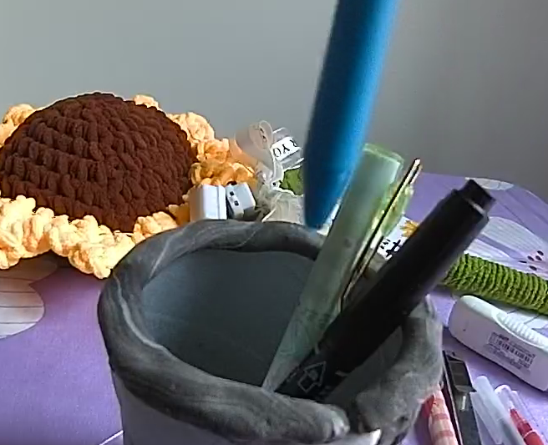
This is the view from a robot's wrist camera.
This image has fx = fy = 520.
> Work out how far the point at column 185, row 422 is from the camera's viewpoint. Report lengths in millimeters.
Around 73 millimeters.
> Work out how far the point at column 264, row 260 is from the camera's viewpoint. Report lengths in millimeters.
Around 123 millimeters.
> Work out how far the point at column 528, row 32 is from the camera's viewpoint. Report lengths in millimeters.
Around 704 millimeters.
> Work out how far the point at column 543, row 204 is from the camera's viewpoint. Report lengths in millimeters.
Around 513 millimeters.
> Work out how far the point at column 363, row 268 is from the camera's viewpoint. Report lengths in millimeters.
Around 108 millimeters.
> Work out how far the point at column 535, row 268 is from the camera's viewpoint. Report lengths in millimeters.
Around 353 millimeters.
